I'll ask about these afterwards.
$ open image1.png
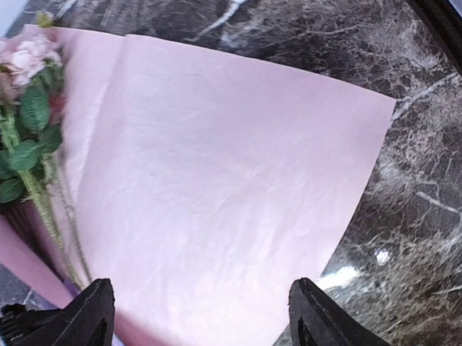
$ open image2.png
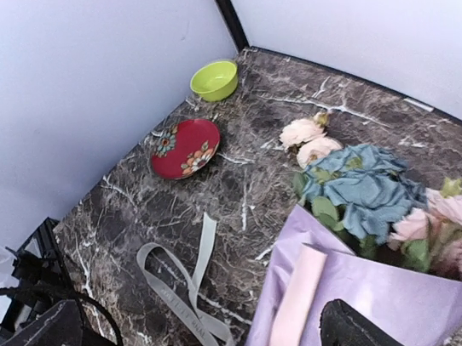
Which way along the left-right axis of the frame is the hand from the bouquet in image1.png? Right.
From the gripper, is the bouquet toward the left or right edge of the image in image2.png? Right.
